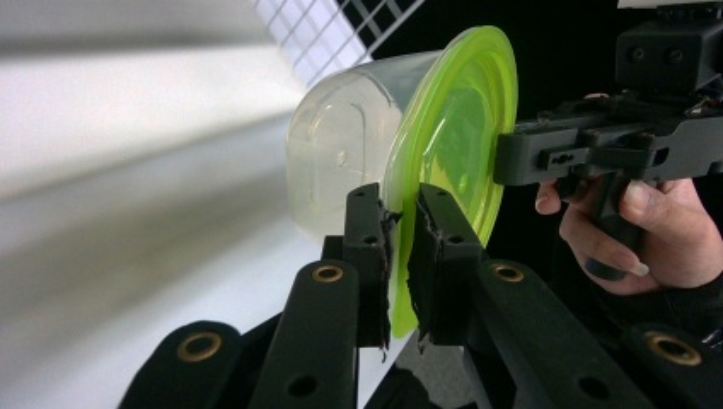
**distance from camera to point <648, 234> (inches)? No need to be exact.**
Around 9 inches

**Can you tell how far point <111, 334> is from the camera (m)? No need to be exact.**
Around 0.21 meters

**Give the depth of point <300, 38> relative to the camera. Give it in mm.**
Around 384 millimeters

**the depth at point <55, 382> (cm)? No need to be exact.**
Around 19 centimeters

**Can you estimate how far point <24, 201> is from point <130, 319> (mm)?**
Around 88 millimeters

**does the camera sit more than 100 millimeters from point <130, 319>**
Yep

